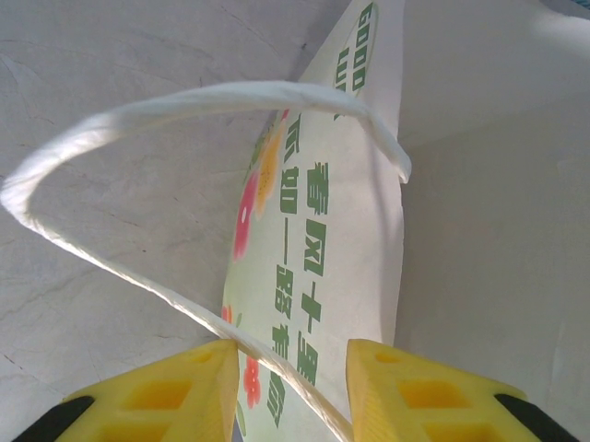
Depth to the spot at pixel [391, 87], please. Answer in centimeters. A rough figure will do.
Maybe 11 cm.

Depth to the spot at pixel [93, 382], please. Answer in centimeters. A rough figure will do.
Maybe 30 cm.

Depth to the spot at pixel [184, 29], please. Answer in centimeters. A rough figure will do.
Maybe 33 cm.

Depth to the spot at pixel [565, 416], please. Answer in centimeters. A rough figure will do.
Maybe 16 cm.

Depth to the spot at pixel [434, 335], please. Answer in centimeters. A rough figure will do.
Maybe 24 cm.

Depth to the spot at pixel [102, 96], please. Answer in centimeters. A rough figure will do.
Maybe 31 cm.

